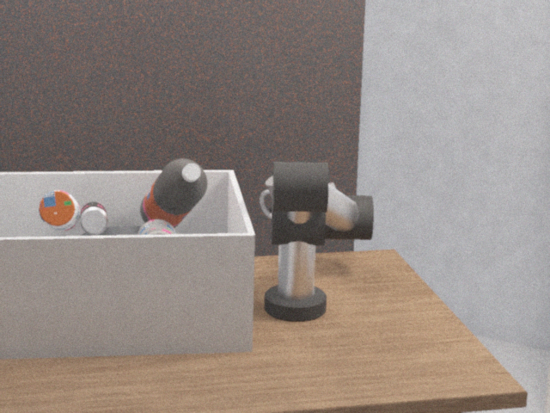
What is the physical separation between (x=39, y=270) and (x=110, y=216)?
410 mm

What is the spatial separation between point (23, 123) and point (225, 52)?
0.487 metres

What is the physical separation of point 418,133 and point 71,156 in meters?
1.928

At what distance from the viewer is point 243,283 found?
222.4 centimetres

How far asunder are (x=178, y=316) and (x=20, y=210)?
49.4 centimetres

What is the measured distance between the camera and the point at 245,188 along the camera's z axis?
3043 millimetres

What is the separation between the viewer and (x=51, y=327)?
2.204 metres

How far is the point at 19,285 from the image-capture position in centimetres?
217.3

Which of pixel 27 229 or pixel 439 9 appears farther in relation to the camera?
pixel 439 9

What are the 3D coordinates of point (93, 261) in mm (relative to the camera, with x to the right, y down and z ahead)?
(-311, 93, 2176)

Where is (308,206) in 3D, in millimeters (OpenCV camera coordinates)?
(62, 1, 2310)

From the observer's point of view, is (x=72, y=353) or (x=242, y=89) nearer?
(x=72, y=353)

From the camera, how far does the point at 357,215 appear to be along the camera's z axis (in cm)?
255.9

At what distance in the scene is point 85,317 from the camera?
7.238ft

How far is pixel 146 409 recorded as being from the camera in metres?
2.045

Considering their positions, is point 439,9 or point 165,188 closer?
point 165,188

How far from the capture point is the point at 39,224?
2550 millimetres
